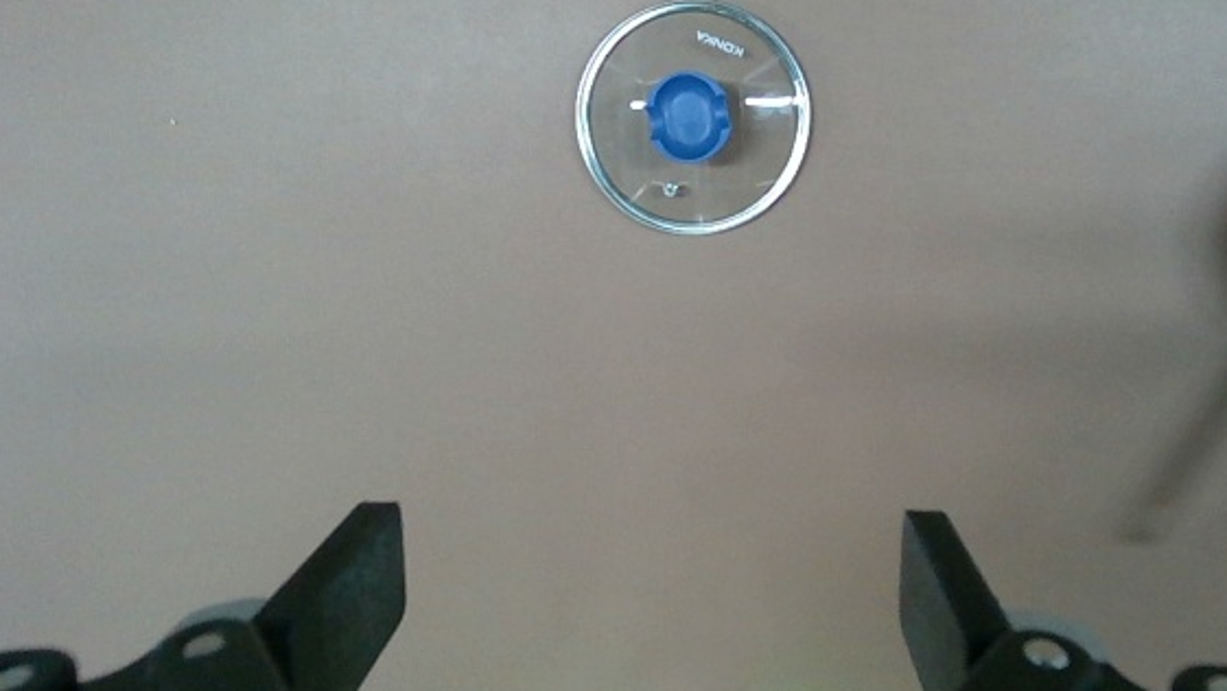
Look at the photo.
need width of the lid at <692, 119> -> 17.5 cm
Tell me how far into the scene the lid at <692, 119> sits, measured from the camera. -> 57.7 cm
